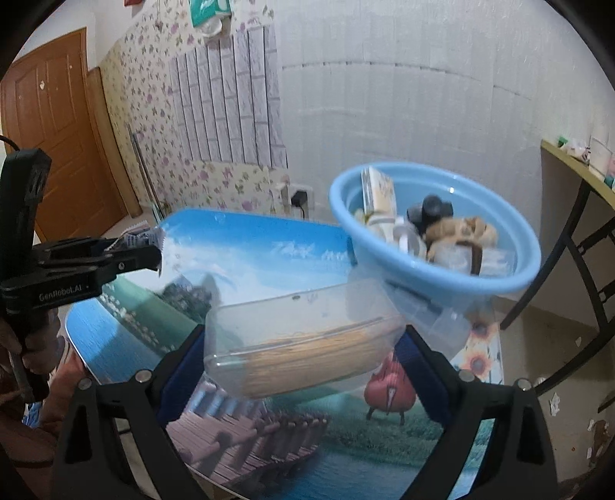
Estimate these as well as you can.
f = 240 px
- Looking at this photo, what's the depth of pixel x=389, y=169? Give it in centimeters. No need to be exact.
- Estimated at 31 cm.
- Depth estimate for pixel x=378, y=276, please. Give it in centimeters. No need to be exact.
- About 19 cm from the camera.
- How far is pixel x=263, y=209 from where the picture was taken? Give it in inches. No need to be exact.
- The camera is 43 in from pixel x=263, y=209.
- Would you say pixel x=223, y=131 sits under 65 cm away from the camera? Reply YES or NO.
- NO
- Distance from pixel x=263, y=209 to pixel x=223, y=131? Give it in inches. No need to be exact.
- Around 16 in, point to point.
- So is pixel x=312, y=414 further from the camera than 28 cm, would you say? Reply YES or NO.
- NO
